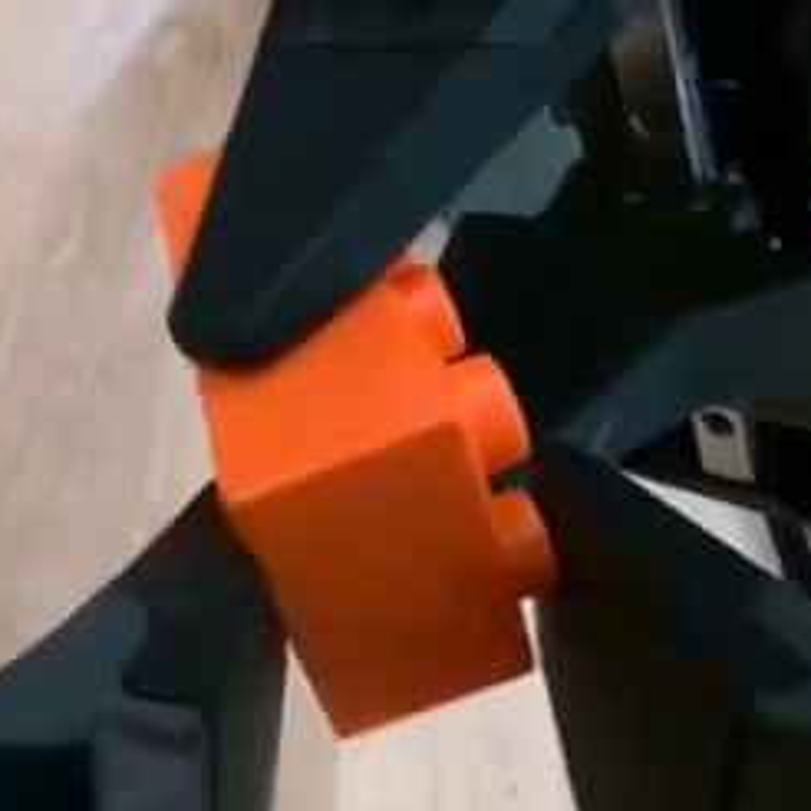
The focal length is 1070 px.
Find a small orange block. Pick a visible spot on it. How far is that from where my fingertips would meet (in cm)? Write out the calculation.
Where the fingertips would meet: pixel (385, 495), depth ≈ 10.9 cm
Small orange block: pixel (364, 436), depth ≈ 8.2 cm
Ahead = object depth − fingertip depth = 8.2 − 10.9 = -2.7 cm
Right of the fingertips ≈ -0.4 cm
Down from the fingertips ≈ -0.9 cm
Distance = √(ahead² + right² + down²) = √((-2.7)² + (-0.4)² + (-0.9)²) = 2.9 cm
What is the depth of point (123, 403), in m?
0.267
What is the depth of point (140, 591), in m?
0.073
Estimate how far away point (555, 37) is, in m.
0.099
